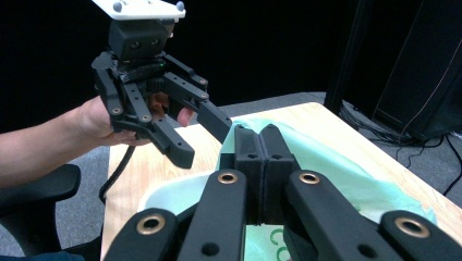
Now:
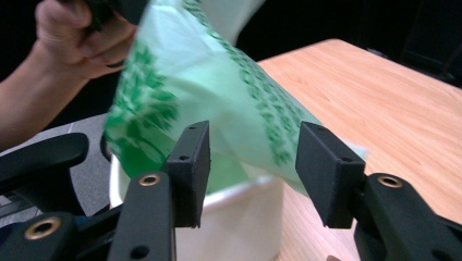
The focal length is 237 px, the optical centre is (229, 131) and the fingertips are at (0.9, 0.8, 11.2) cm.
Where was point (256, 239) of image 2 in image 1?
out of view
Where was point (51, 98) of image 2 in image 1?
[67, 155]
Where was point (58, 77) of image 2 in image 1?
[80, 143]
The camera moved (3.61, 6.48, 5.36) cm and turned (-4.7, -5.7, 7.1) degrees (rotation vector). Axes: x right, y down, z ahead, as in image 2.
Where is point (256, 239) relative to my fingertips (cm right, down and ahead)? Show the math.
Same point in image 1: out of view, so can't triangulate
Depth by eye ≈ 21.5 cm
Right of the camera = (x - centre x) * depth / focal length = (256 - 229) * 21.5 / 237 = 2.4 cm
Down from the camera = (y - centre y) * depth / focal length = (239 - 131) * 21.5 / 237 = 9.8 cm
Offset = (right, down, depth) - fingertips = (2.4, 9.8, 21.5) - (0.9, 0.8, 11.2) = (1.5, 9.0, 10.3) cm
Between the fingers? no
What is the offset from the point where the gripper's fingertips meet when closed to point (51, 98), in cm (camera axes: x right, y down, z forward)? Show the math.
Same point in image 1: (67, 155)
Lens distortion: small
With the camera's turn undone = (67, 155) rotated by (4.7, 5.7, -7.1) degrees = (103, 152)
Disparity in y = 152 - 98 = 54 px
Pixels from centre = 152 - 131 = 21 px
Depth = (focal length * move down - pixels from centre * move ahead) / disparity = (237 * 6.48 - 21 * 5.36) / 54 = (1535.76 - 112.56) / 54 = 1423.2 / 54 = 26.4 cm
Right of the camera ≈ -20.0 cm
Down from the camera ≈ -3.7 cm
Offset = (right, down, depth) - fingertips = (-20.0, -3.7, 26.4) - (0.9, 0.8, 11.2) = (-20.9, -4.5, 15.2) cm
Between the fingers? no
